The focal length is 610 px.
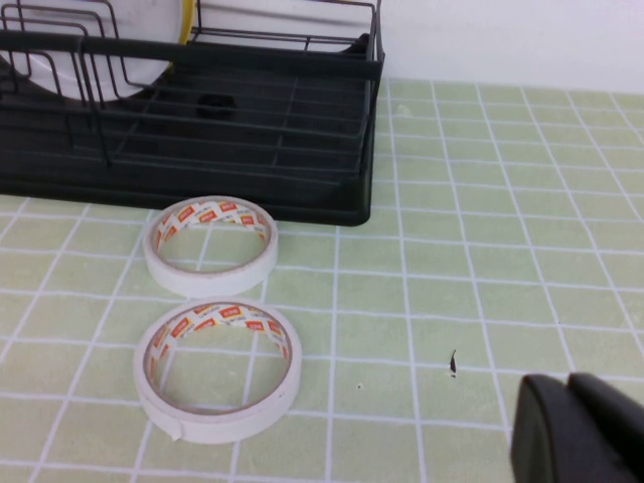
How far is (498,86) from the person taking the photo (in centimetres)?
63.6

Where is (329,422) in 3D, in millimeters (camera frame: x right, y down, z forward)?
(5, 94, 342)

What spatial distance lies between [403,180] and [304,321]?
17.5 centimetres

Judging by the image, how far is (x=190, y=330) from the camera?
1.231ft

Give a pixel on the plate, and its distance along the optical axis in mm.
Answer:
(121, 71), 552 mm

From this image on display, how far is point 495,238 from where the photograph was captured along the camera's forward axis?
0.46m

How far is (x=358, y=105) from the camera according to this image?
0.57 metres

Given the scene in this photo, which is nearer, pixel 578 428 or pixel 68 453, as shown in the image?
pixel 578 428

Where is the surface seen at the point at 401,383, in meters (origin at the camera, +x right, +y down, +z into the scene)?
(0.049, 0.077, 0.364)

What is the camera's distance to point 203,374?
0.36m

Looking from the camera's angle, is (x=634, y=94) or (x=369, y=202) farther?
(x=634, y=94)

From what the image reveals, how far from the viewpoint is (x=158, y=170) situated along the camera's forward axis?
18.34 inches

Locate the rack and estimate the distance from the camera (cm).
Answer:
(253, 151), 49.0 cm

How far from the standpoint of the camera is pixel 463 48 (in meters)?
0.65

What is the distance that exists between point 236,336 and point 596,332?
23.4 cm

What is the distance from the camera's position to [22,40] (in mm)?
386

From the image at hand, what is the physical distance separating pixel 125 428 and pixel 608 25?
59.9 centimetres

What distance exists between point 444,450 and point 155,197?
277mm

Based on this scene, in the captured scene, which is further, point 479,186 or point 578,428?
point 479,186
